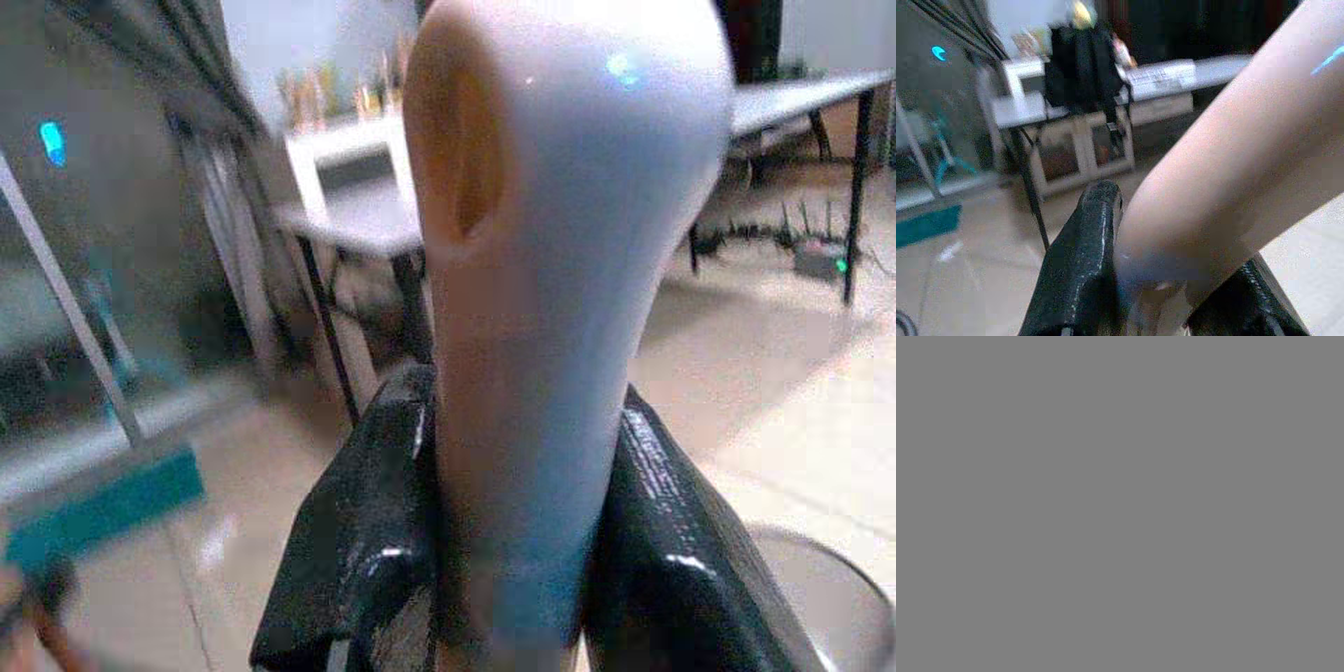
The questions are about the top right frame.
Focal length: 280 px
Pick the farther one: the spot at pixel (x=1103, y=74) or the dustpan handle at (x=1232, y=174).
The spot at pixel (x=1103, y=74) is farther.
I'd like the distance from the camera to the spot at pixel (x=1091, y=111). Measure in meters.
It's about 0.940 meters away.
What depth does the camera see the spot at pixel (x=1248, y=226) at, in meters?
Approximately 0.062 meters.
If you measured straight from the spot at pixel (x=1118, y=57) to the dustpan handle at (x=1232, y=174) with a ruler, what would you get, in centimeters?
That's roughly 100.1 centimeters.
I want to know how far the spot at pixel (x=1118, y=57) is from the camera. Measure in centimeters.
Depth: 98.4 centimeters.
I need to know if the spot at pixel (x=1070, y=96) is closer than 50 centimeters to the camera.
no
